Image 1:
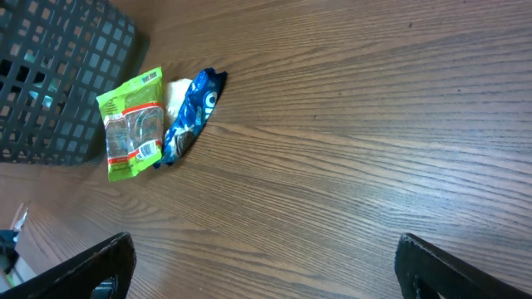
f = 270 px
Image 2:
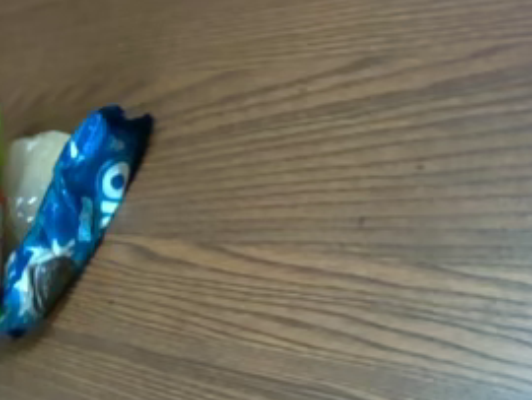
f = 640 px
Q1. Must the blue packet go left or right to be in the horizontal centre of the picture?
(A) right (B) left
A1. A

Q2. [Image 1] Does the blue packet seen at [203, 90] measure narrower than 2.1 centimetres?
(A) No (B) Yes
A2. A

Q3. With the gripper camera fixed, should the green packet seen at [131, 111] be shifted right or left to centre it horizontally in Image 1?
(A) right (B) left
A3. A

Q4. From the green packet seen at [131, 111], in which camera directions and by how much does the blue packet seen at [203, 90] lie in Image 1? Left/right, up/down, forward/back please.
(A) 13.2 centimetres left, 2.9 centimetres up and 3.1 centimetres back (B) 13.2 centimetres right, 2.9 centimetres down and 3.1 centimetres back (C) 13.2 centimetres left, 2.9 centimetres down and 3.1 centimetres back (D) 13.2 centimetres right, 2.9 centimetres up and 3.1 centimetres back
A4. D

